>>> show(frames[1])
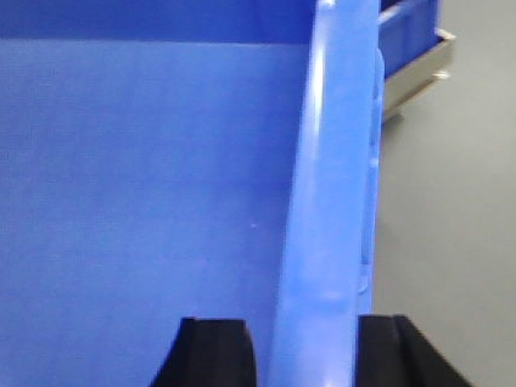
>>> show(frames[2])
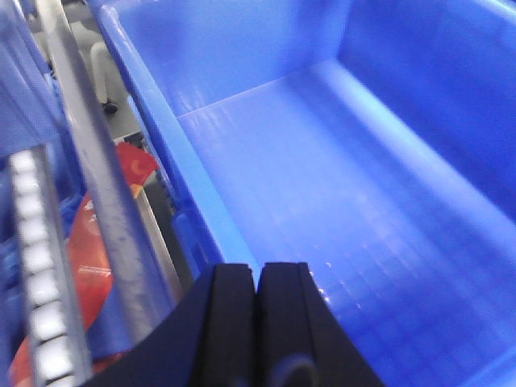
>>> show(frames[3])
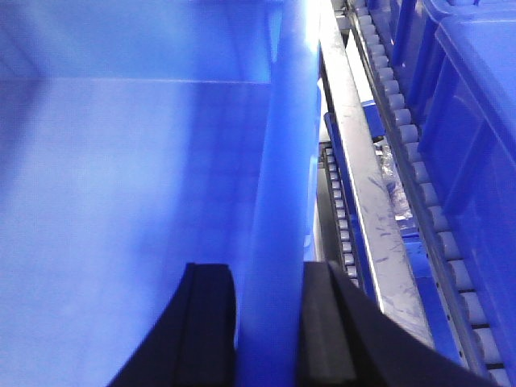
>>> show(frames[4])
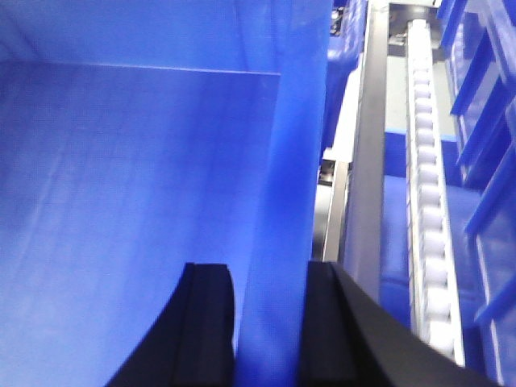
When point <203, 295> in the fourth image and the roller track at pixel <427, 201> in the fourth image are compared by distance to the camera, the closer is point <203, 295> in the fourth image.
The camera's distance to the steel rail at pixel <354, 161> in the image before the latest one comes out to 48 centimetres.
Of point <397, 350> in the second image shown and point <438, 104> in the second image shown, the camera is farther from point <438, 104> in the second image shown.
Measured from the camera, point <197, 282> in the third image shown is 10 centimetres away.
